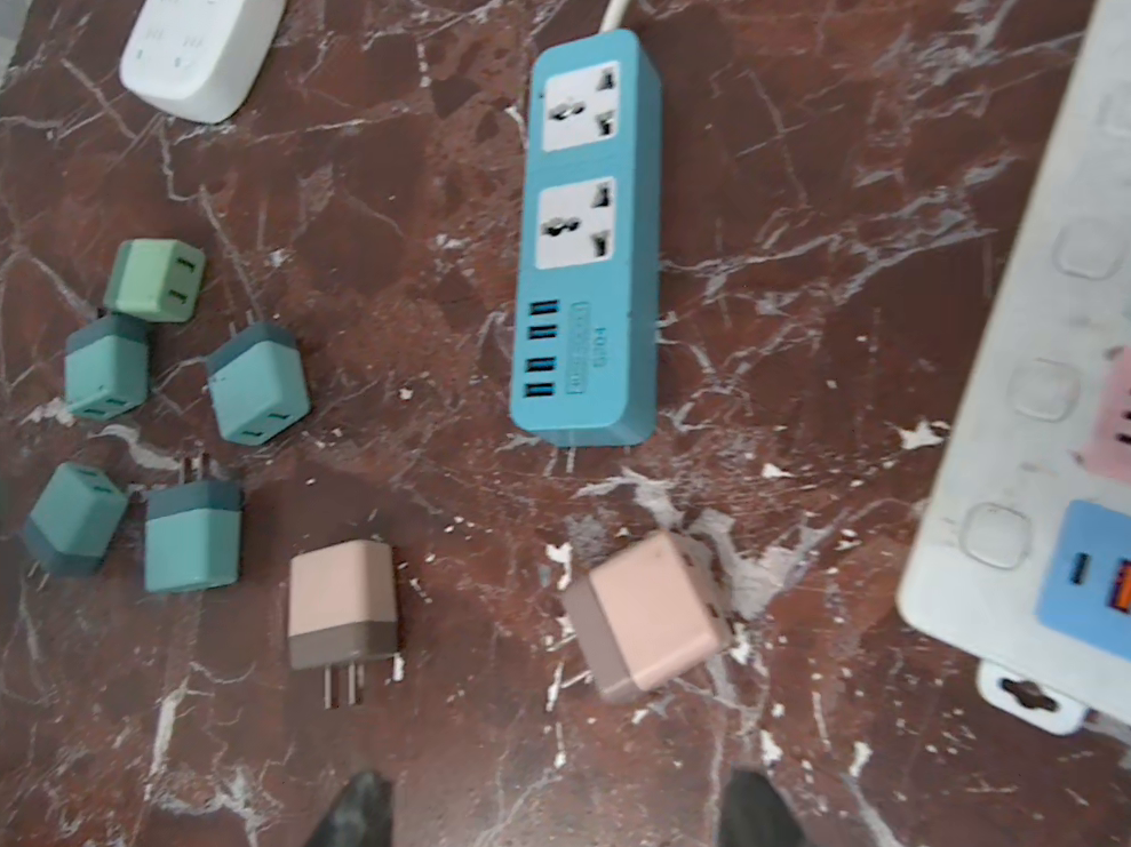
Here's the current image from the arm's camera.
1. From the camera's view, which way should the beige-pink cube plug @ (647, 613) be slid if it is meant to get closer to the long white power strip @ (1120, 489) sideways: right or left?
right
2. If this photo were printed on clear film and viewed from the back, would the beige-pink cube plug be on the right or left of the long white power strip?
right
